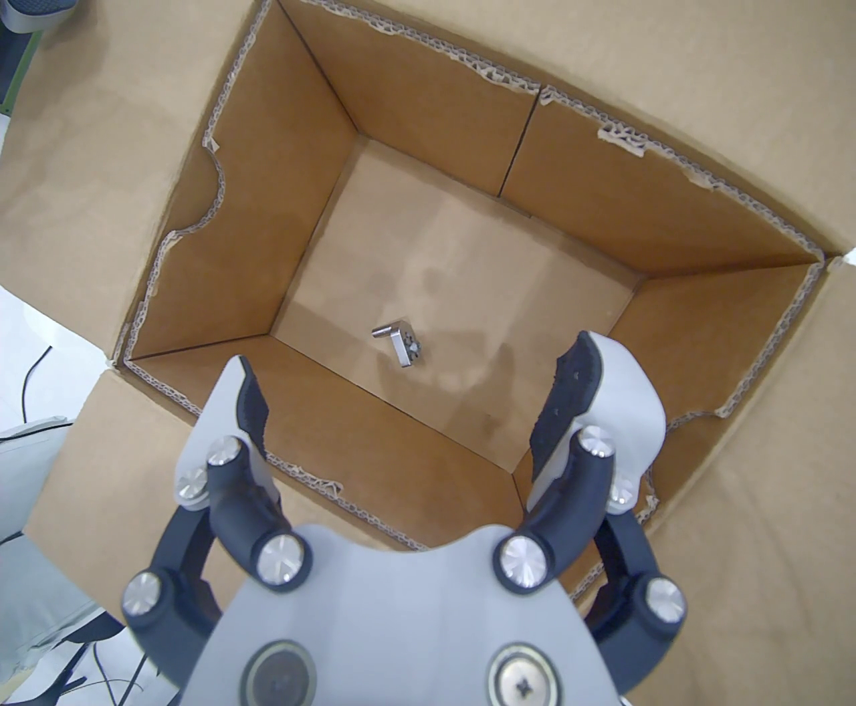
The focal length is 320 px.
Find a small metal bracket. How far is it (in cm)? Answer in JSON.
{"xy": [405, 344], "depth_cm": 28.9}
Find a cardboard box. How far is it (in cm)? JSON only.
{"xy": [328, 234], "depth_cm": 30.4}
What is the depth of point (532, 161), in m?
0.193
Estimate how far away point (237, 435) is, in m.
0.087
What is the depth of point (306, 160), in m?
0.239
